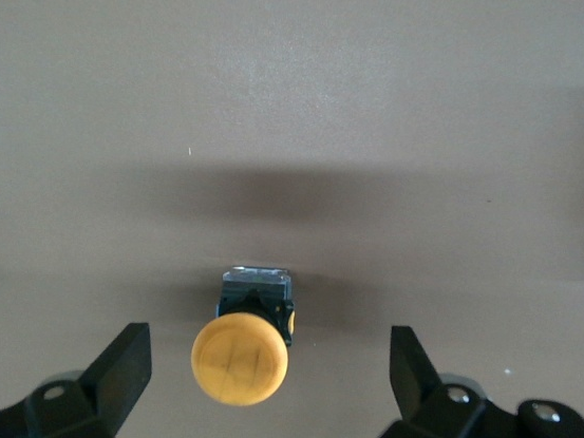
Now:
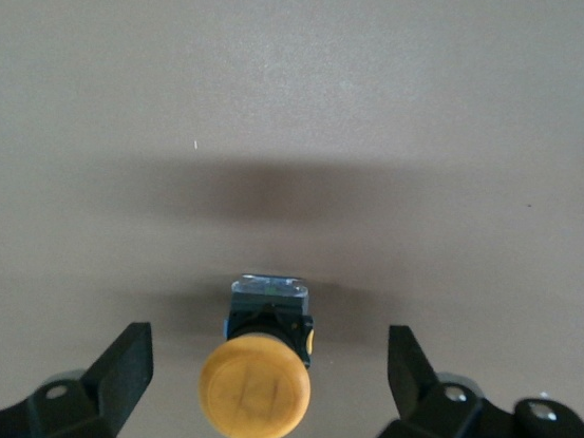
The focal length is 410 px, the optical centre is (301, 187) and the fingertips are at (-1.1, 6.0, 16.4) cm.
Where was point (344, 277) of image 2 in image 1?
[326, 268]
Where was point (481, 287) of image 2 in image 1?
[449, 275]
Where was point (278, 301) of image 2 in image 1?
[263, 287]
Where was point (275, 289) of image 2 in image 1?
[261, 278]
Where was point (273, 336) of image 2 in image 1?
[256, 314]
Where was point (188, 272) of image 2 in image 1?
[185, 265]
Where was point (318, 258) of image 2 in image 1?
[301, 251]
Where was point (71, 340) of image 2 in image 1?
[78, 328]
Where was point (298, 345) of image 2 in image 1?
[280, 325]
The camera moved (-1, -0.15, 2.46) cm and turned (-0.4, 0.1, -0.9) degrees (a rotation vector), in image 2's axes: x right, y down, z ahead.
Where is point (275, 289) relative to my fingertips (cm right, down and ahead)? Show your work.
In image 1: (261, 278)
Lens distortion: small
Corrected for the turn = (261, 278) rotated by (0.4, -0.1, 0.9) degrees = (259, 274)
Shift in x = 259 - 275 = -16 px
Pixels from centre = 259 - 301 = -42 px
Depth = (focal length * move right - pixels from centre * move ahead) / shift = (410 * (-1) - (-42) * 2.46) / (-16) = (-410 - (-103.32)) / (-16) = -306.68 / (-16) = 19.2 cm
Right of the camera = (x - centre x) * depth / focal length = (275 - 301) * 19.2 / 410 = -1.2 cm
Down from the camera = (y - centre y) * depth / focal length = (289 - 187) * 19.2 / 410 = 4.8 cm
Offset = (right, down, depth) - fingertips = (-1.2, 4.8, 19.2) - (-1.1, 6.0, 16.4) = (-0.1, -1.2, 2.8) cm
Between the fingers? no
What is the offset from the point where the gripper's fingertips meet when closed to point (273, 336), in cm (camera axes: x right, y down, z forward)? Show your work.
In image 1: (256, 314)
Lens distortion: small
Corrected for the turn = (256, 314) rotated by (0.4, -0.1, 0.9) degrees = (253, 310)
Shift in y = 310 - 336 = -26 px
Pixels from centre = 310 - 187 = 123 px
Depth = (focal length * move down - pixels from centre * move ahead) / shift = (410 * (-0.15) - 123 * 2.46) / (-26) = (-61.5 - 302.58) / (-26) = -364.08 / (-26) = 14.0 cm
Right of the camera = (x - centre x) * depth / focal length = (273 - 301) * 14.0 / 410 = -1.0 cm
Down from the camera = (y - centre y) * depth / focal length = (336 - 187) * 14.0 / 410 = 5.1 cm
Offset = (right, down, depth) - fingertips = (-1.0, 5.1, 14.0) - (-1.1, 6.0, 16.4) = (0.1, -0.9, -2.4) cm
Between the fingers? maybe
